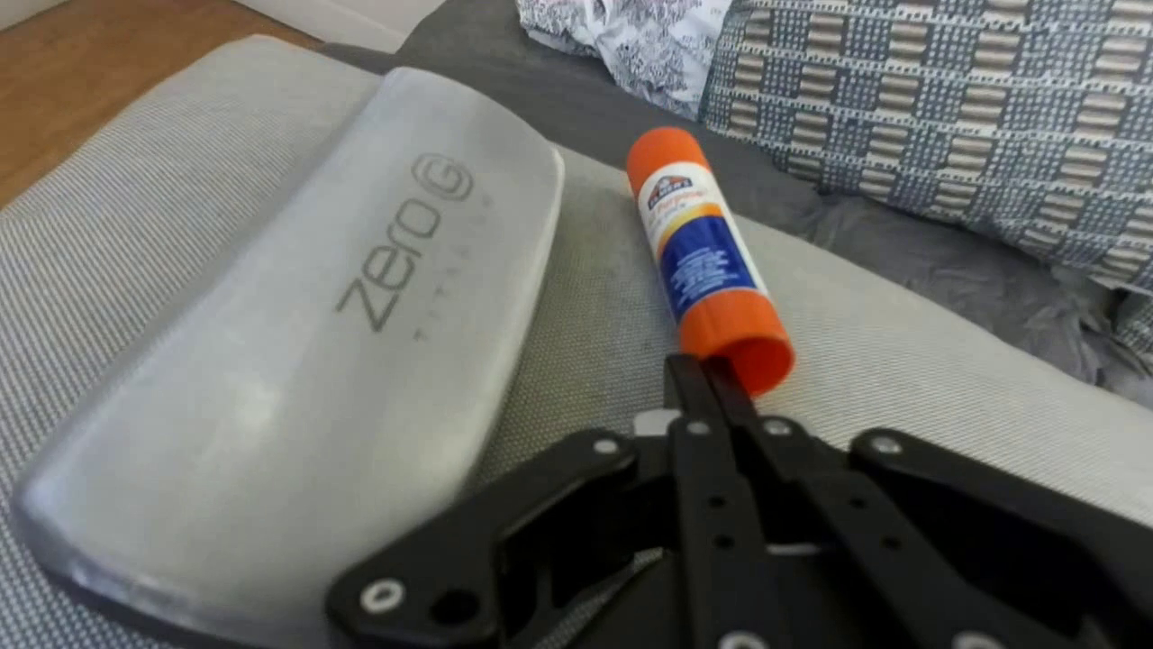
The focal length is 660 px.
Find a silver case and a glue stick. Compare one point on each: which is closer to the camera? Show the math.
Silver case: pixel (314, 361), depth: about 11.6 cm
Glue stick: pixel (703, 251), depth: about 18.3 cm
Comparison: 11.6 < 18.3
Closer: silver case
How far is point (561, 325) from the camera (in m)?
0.184
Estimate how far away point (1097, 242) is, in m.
0.542
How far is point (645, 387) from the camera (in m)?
0.180
